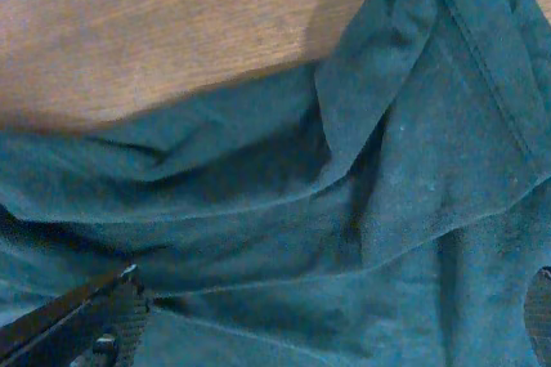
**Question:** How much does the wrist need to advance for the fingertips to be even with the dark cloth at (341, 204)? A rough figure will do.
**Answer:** Projected onto the approach axis, the distance from the fingertips to the dark cloth at (341, 204) comes to 12 centimeters.

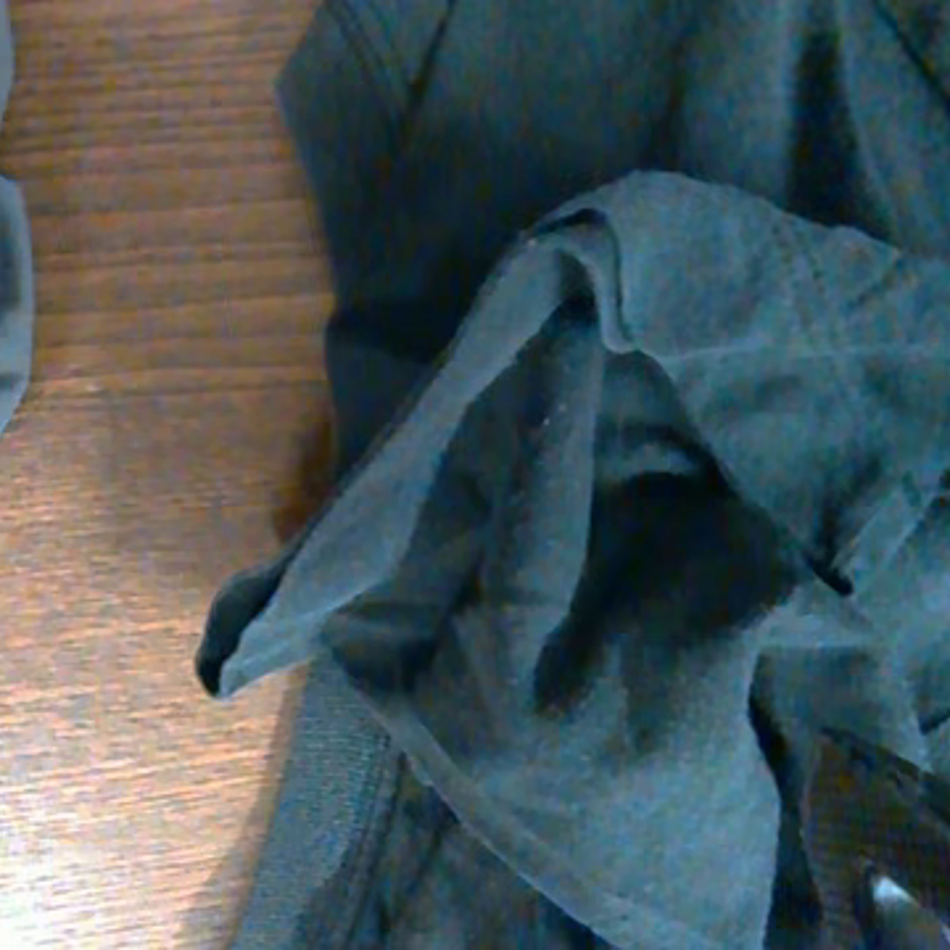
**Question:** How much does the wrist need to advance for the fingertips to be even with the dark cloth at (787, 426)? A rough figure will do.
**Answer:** Projected onto the approach axis, the distance from the fingertips to the dark cloth at (787, 426) comes to 8 centimeters.

